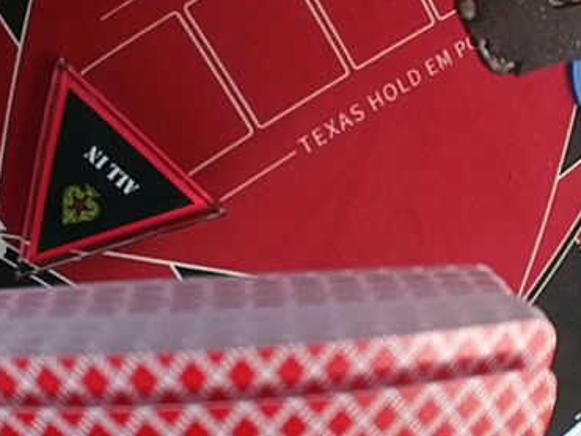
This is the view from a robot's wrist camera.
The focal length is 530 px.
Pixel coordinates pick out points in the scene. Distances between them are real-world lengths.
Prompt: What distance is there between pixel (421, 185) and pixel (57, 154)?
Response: Around 12.3 cm.

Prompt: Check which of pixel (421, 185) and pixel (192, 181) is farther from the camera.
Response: Pixel (421, 185).

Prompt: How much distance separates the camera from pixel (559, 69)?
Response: Around 19.0 cm.

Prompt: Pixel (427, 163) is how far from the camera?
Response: Around 18.4 cm.

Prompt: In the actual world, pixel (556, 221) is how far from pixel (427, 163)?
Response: Around 7.1 cm.

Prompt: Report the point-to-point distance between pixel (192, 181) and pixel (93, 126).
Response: Around 3.5 cm.

